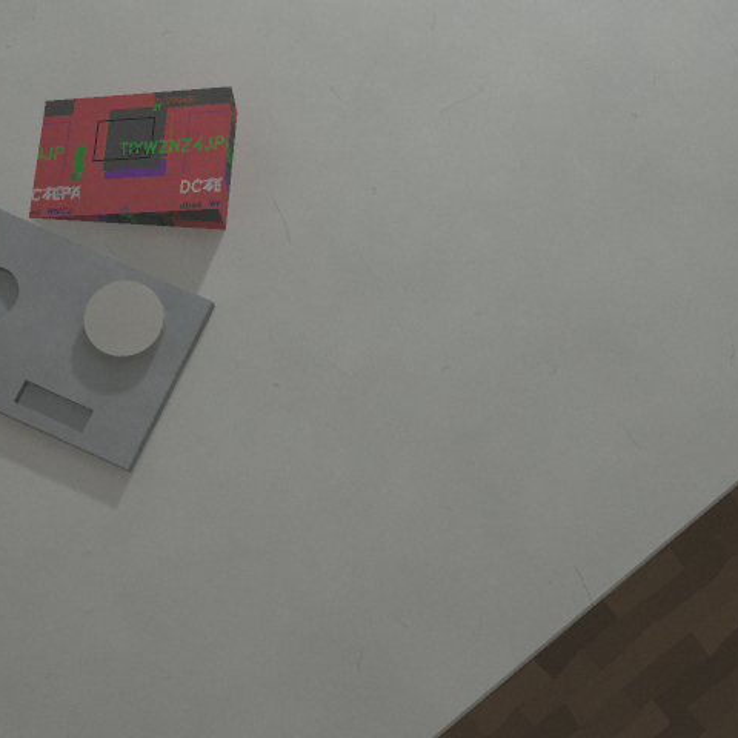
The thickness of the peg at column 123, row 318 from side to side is 4.4 cm.
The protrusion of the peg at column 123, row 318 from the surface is 1.0 cm.
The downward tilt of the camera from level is 76°.
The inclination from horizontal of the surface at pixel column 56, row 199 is 16°.
